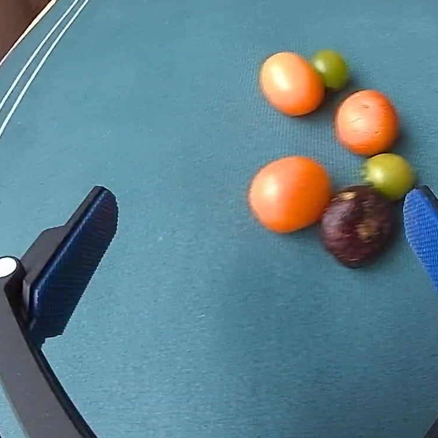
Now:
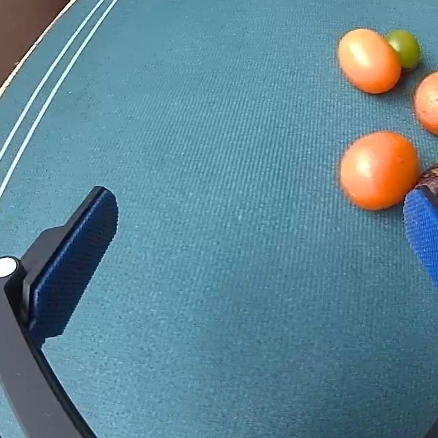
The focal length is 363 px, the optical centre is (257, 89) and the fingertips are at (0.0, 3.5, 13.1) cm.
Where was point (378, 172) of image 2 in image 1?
[283, 197]
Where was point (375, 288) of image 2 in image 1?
[287, 307]
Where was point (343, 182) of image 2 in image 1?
[253, 205]
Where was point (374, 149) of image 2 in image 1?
[281, 174]
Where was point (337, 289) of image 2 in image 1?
[248, 307]
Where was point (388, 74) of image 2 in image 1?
[309, 96]
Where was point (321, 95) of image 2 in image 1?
[244, 119]
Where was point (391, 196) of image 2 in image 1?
[297, 219]
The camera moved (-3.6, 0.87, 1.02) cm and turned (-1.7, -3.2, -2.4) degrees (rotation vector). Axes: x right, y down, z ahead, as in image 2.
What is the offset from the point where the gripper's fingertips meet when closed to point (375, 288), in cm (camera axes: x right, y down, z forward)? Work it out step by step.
In image 1: (287, 307)
Lens distortion: too large to triangulate
Depth by eye ≈ 14.2 cm
Right of the camera ≈ 5.4 cm
Down from the camera ≈ 9.1 cm
Offset = (right, down, depth) - fingertips = (5.4, 9.1, 14.2) - (0.0, 3.5, 13.1) = (5.4, 5.6, 1.1) cm
Between the fingers? no
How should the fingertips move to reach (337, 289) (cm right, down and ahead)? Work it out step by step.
In image 1: (248, 307)
Lens distortion: too large to triangulate
Depth by eye ≈ 14.2 cm
Right of the camera ≈ 3.6 cm
Down from the camera ≈ 8.9 cm
Offset = (right, down, depth) - fingertips = (3.6, 8.9, 14.2) - (0.0, 3.5, 13.1) = (3.6, 5.4, 1.1) cm
Between the fingers? no
